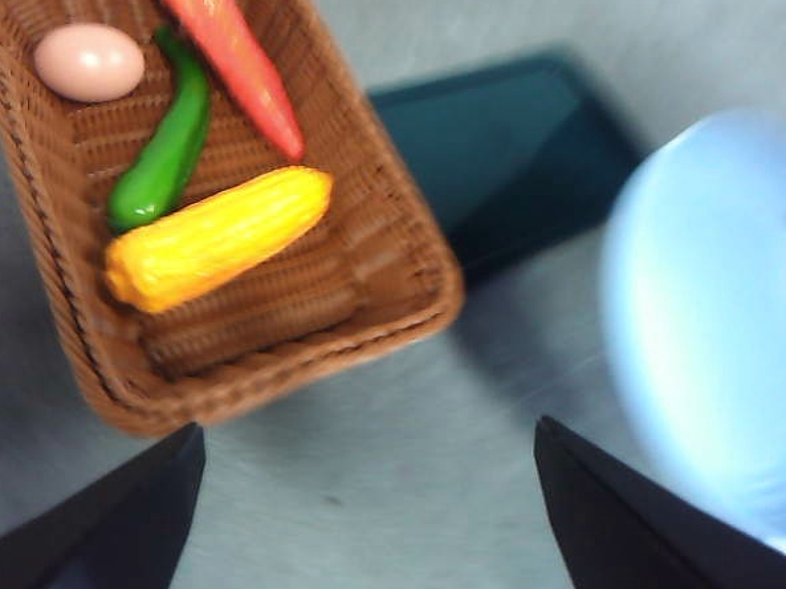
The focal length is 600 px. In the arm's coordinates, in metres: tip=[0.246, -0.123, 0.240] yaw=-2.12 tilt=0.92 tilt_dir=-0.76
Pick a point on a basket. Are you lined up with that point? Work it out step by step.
Basket: at (389, 224)
Spot straight below the gripper: (263, 565)
Offset right in the picture ≈ 0.052 m
Offset up in the picture ≈ 0.178 m
Picture right, in the arm's axes = (cos(yaw), sin(yaw)) = (cos(-2.12), sin(-2.12)) = (-0.522, -0.853)
Picture up, in the arm's axes = (-sin(yaw), cos(yaw)) = (0.853, -0.522)
Move = offset right × picture right + offset up × picture up = 0.052 × (-0.522, -0.853) + 0.178 × (0.853, -0.522) = (0.125, -0.137) m
New position = tip + move = (0.246, -0.123) + (0.125, -0.137) = (0.371, -0.260) m
Distance to move = √(0.125² + (-0.137)²) = 0.185 m
Lined up (within 0.02 m)? 0.185 ≥ 0.02, so no
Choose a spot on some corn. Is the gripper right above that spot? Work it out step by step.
Corn: at (216, 238)
Spot straight below the gripper: (263, 565)
Offset right in the picture ≈ -0.044 m
Offset up in the picture ≈ 0.144 m
Picture right, in the arm's axes = (cos(yaw), sin(yaw)) = (cos(-2.12), sin(-2.12)) = (-0.522, -0.853)
Picture up, in the arm's axes = (-sin(yaw), cos(yaw)) = (0.853, -0.522)
Move = offset right × picture right + offset up × picture up = -0.044 × (-0.522, -0.853) + 0.144 × (0.853, -0.522) = (0.146, -0.038) m
New position = tip + move = (0.246, -0.123) + (0.146, -0.038) = (0.392, -0.161) m
Distance to move = √(0.146² + (-0.038)²) = 0.151 m
Lined up (within 0.02 m)? 0.151 ≥ 0.02, so no
